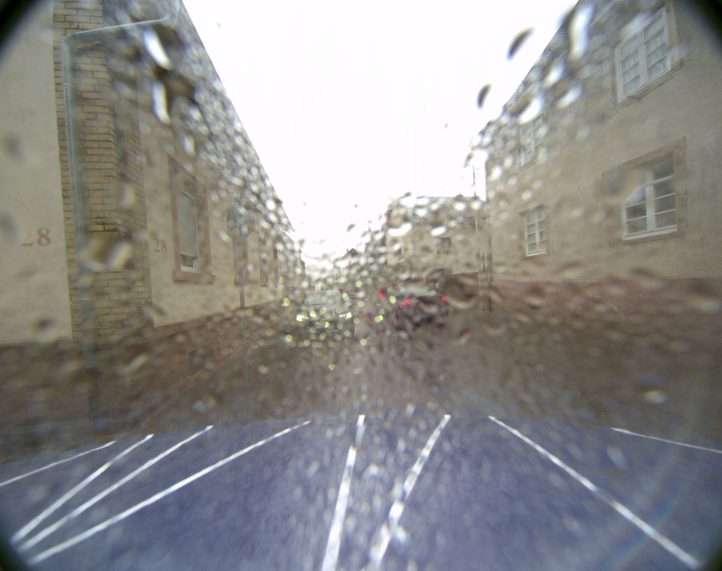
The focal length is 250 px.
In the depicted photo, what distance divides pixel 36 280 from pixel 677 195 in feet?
31.4

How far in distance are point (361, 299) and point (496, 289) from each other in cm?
1813

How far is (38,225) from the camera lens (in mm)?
2789

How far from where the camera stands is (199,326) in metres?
4.76

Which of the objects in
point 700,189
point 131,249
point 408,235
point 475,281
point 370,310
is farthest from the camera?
point 408,235

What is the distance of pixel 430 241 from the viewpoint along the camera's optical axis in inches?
820

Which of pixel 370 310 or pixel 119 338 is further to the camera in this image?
pixel 370 310

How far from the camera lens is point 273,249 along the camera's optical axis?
12.8 m

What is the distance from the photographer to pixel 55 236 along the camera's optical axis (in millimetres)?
2794

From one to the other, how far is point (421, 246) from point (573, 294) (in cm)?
1451

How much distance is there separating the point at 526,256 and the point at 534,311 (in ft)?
6.00

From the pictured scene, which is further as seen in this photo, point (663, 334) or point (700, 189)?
point (663, 334)

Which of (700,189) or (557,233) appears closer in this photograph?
(700,189)

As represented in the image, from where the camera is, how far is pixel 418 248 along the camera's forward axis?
67.8 feet

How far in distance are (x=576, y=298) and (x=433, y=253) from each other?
48.0 feet

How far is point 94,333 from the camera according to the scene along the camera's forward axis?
9.30ft

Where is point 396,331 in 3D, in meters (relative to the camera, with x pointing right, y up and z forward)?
(1.16, -1.48, 8.73)

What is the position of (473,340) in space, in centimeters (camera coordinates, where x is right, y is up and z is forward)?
(294, -138, 670)

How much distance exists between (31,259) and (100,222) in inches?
31.9

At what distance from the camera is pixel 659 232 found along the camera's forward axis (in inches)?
214

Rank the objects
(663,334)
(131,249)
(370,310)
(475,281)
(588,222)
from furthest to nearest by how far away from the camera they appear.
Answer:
(370,310)
(475,281)
(588,222)
(663,334)
(131,249)

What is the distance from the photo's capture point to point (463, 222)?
2131 cm

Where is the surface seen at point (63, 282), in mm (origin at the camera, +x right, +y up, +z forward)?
(-3287, 64, 2785)
